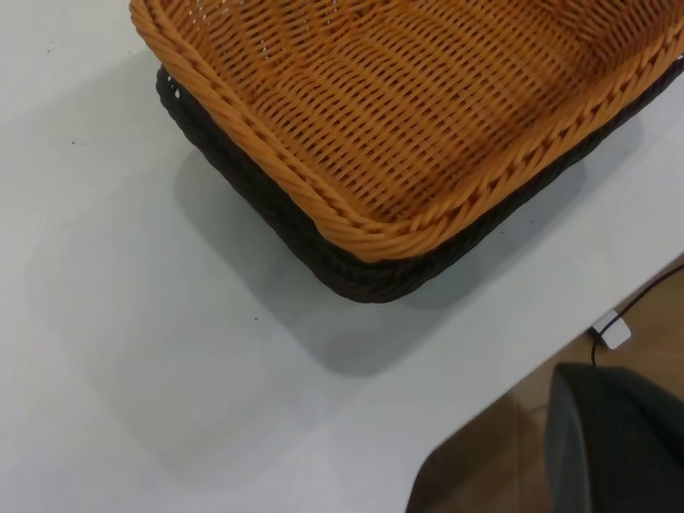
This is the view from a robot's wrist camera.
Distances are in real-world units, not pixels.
- straight-line distance pixel <654, 417> to pixel <584, 407>: 1.0 centimeters.
- pixel <120, 109> camera depth: 48.9 centimeters.
- which farther pixel <341, 352> or pixel <654, 417>: Pixel <341, 352>.
- pixel <625, 174>/pixel <584, 407> closer to camera: Pixel <584, 407>.
- pixel <41, 266> depth from viewpoint: 43.4 centimeters.
- pixel <113, 295> camera range: 42.8 centimeters.
